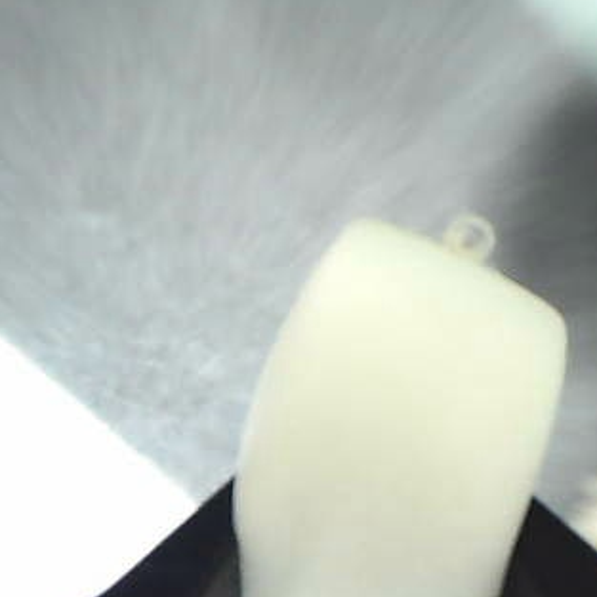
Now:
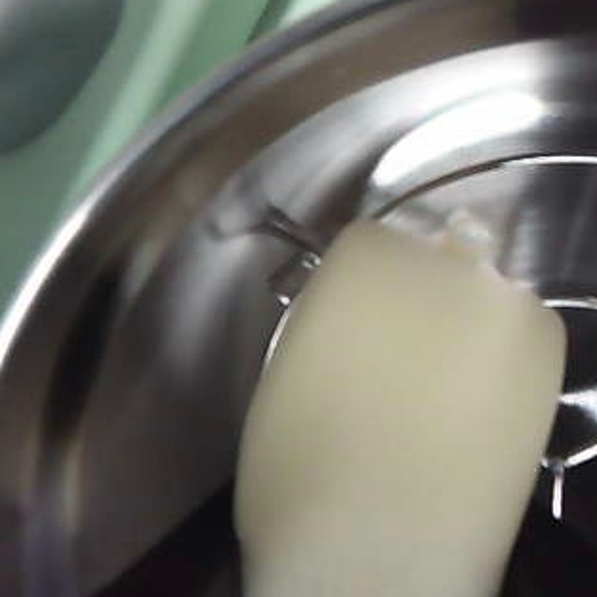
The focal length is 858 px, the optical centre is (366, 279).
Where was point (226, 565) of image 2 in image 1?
on the gripper
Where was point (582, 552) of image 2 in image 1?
on the gripper
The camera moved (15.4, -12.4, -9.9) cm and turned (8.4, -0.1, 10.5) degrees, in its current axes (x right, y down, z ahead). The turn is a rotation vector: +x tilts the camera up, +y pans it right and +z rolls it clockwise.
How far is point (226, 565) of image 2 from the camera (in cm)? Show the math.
In image 1: it moves with the camera, so can't triangulate
Depth by eye ≈ 9.4 cm
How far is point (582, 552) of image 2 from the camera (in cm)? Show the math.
In image 1: it moves with the camera, so can't triangulate
Depth by eye ≈ 9.2 cm
